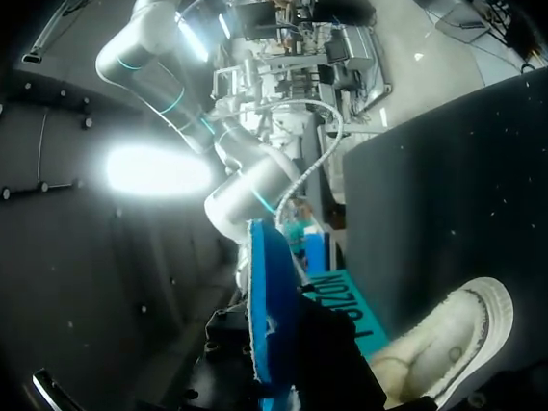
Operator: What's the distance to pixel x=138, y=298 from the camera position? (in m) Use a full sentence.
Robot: The estimated depth of pixel x=138, y=298 from the camera is 2.266 m.
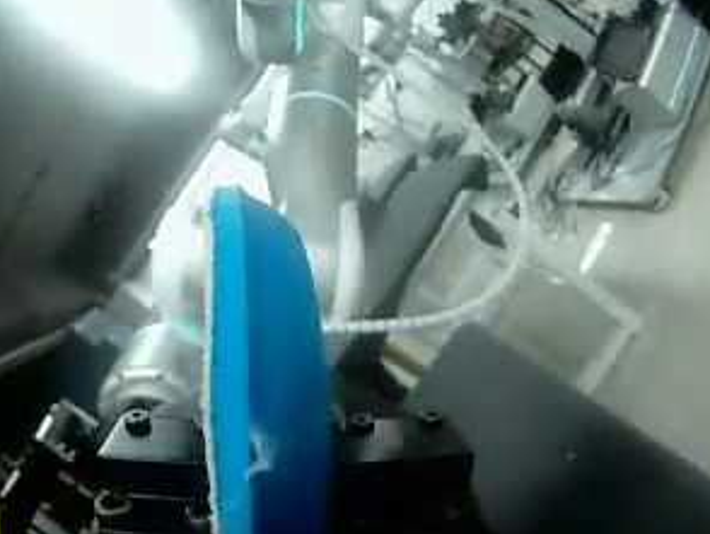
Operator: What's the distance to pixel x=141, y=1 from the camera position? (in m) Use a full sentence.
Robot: The estimated depth of pixel x=141, y=1 from the camera is 2.818 m.
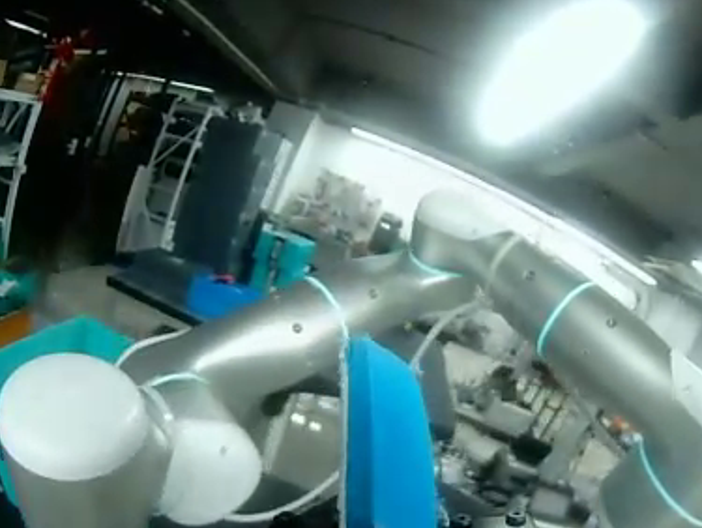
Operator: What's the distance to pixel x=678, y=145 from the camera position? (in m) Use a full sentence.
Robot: The estimated depth of pixel x=678, y=145 from the camera is 2.367 m.
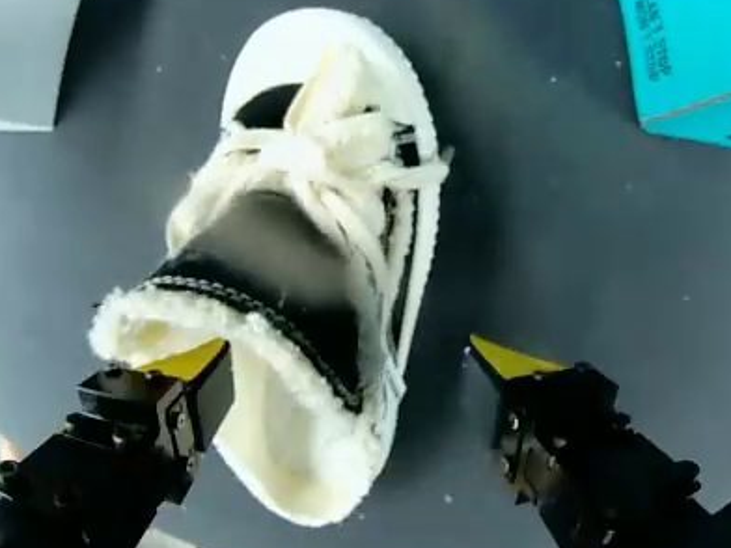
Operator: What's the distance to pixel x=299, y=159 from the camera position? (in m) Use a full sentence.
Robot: The estimated depth of pixel x=299, y=159 from the camera is 0.116 m.
